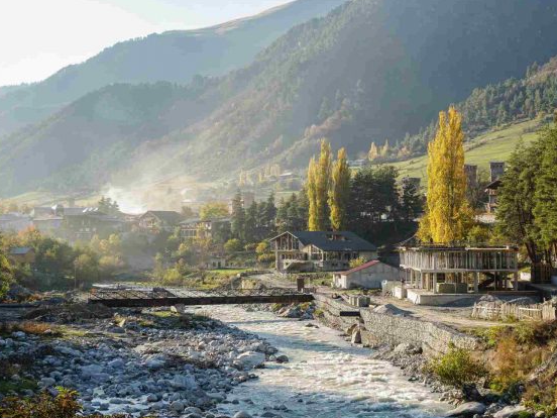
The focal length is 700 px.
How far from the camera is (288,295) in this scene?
237 feet

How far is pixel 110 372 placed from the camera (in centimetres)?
3583

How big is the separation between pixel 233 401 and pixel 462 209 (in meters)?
48.2

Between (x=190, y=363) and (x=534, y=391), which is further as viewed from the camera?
(x=190, y=363)

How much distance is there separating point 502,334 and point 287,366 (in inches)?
507

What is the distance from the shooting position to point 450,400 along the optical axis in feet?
102

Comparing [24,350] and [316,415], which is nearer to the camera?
[316,415]

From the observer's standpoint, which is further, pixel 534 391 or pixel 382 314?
pixel 382 314

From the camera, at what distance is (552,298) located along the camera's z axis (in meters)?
50.7

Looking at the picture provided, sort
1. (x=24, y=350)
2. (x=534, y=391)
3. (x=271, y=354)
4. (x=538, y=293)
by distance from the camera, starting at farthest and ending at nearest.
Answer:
1. (x=538, y=293)
2. (x=271, y=354)
3. (x=24, y=350)
4. (x=534, y=391)

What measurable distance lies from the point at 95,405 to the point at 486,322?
26775 millimetres

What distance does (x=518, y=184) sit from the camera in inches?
2659

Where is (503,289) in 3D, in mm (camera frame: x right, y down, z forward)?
(20142, 7198, 62281)

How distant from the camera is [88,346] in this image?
138ft

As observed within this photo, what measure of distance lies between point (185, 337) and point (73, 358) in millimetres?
15056

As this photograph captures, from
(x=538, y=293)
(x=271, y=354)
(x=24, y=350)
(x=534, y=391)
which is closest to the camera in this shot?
(x=534, y=391)

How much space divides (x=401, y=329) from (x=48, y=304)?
3503cm

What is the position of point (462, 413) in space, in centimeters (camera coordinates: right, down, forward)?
(765, 849, 2888)

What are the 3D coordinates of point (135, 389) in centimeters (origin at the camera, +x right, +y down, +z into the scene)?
(-662, 836, 3257)

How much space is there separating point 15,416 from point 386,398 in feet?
62.5

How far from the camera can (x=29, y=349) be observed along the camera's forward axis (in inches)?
1445

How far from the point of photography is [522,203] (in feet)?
221

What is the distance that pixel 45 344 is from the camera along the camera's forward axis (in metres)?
38.7
